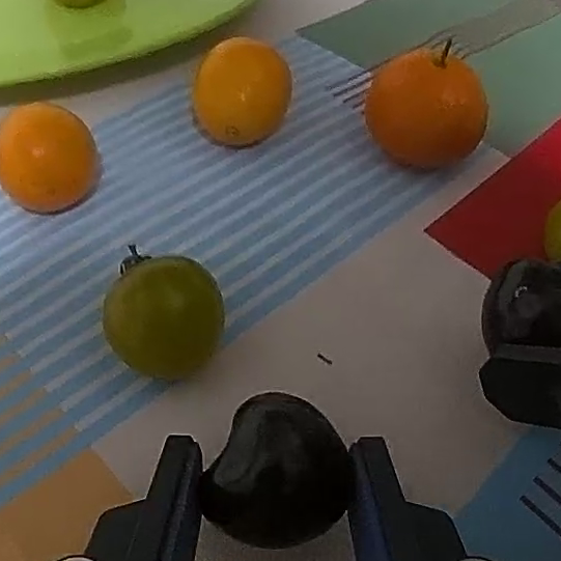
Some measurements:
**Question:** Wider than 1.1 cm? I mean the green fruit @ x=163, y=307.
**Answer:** yes

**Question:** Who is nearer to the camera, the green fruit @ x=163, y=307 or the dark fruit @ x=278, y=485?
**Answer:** The dark fruit is the nearer one.

